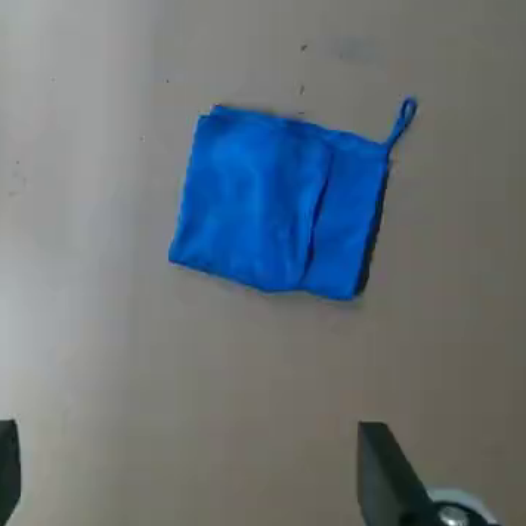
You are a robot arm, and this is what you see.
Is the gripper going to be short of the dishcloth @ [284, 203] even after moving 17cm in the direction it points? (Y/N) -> Y
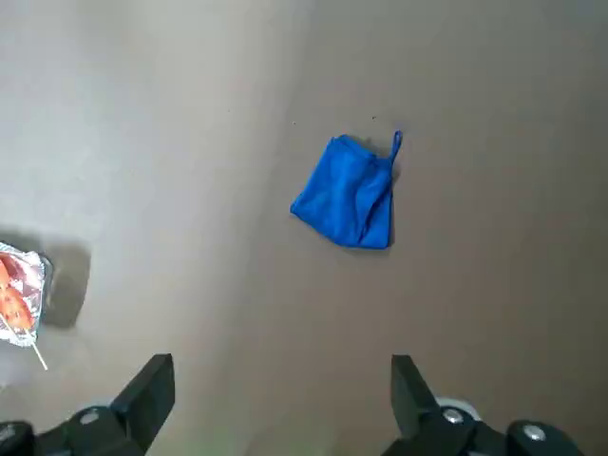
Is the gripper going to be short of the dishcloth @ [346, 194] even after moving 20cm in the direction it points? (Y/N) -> Y
